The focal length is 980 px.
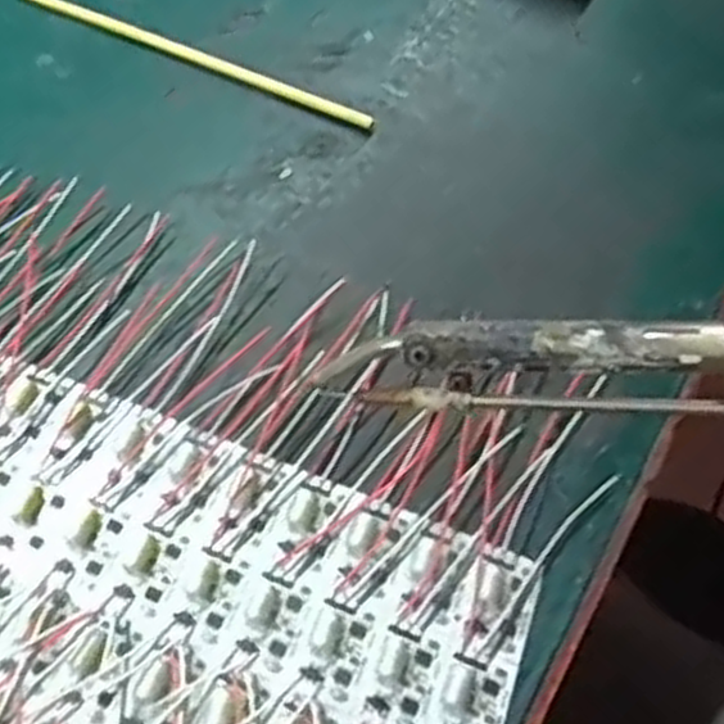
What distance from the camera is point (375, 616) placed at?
1.096ft

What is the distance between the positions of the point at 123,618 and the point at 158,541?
0.028 m

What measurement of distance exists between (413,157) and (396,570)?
0.610ft

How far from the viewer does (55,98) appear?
1.437ft

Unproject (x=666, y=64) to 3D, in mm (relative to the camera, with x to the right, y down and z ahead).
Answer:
(148, -145, 476)

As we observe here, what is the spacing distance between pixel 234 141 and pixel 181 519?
17.6 cm

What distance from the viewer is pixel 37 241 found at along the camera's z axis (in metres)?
0.389

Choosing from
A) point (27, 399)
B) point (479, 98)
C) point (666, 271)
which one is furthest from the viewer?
point (479, 98)

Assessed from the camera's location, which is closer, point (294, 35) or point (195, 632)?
point (195, 632)

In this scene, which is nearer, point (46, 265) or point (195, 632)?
point (195, 632)

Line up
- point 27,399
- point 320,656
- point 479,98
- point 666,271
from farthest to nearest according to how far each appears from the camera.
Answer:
1. point 479,98
2. point 666,271
3. point 27,399
4. point 320,656

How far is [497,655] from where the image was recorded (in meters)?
0.333

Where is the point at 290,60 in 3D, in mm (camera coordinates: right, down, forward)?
(-34, -146, 461)

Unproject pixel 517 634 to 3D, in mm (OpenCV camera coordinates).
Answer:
(51, 89, 337)

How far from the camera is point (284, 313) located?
1.272 feet

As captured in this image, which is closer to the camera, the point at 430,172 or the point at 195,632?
the point at 195,632

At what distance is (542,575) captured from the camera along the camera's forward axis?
1.139 feet

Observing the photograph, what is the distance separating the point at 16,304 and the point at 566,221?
0.758ft

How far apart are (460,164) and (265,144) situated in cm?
8.8

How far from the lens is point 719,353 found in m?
0.239

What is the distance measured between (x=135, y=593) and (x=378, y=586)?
0.082 metres

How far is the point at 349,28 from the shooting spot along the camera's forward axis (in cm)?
47.1

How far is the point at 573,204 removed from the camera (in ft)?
1.398
